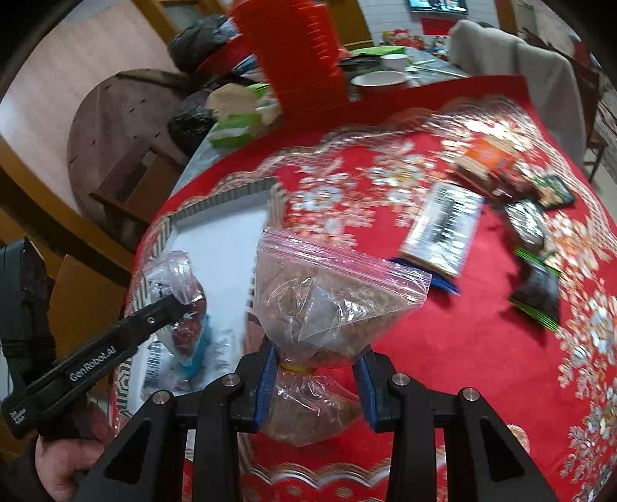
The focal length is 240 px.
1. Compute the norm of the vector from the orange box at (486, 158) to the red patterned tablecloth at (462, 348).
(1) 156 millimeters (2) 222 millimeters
(2) 222 millimeters
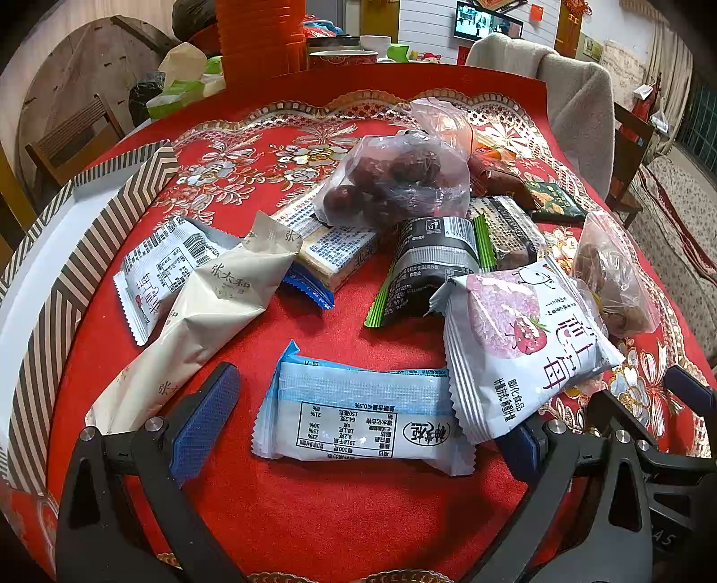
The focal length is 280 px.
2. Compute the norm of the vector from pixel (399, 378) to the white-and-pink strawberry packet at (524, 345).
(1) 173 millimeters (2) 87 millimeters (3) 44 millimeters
(3) 44 millimeters
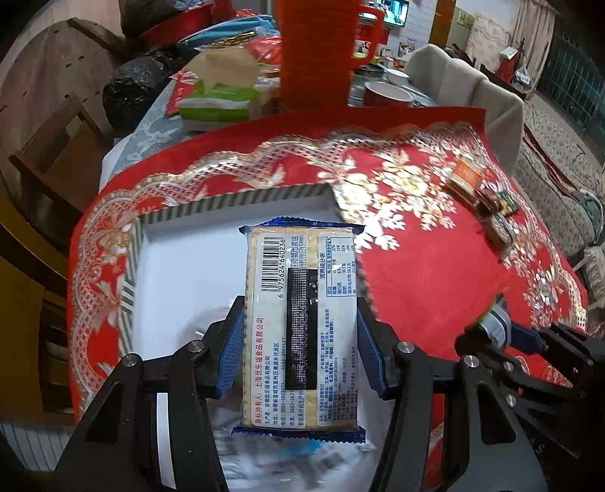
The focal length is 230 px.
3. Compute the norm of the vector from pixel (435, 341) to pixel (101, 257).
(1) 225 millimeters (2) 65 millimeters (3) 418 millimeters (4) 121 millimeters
(3) 418 millimeters
